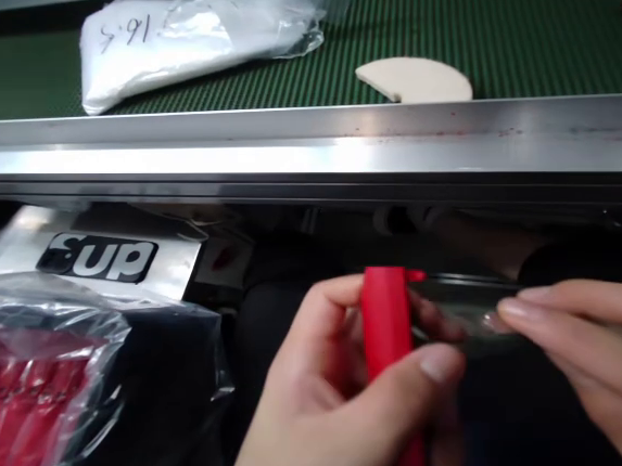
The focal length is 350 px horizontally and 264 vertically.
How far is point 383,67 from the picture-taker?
236mm

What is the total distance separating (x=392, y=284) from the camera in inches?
5.55

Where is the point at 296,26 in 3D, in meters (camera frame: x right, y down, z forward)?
(-0.013, -0.237, 0.266)

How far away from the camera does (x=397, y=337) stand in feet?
0.46

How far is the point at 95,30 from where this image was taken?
1.062 ft

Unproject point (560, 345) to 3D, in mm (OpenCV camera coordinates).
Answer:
(77, 45, 109)

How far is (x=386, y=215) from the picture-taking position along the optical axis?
2.241 feet

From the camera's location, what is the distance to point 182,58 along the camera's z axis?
28.2cm

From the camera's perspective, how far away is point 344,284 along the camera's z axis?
0.525 feet

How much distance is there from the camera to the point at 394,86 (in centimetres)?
23.1

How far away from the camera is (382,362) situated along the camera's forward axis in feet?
0.47

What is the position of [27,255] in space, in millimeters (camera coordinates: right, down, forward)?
(-418, 38, 564)
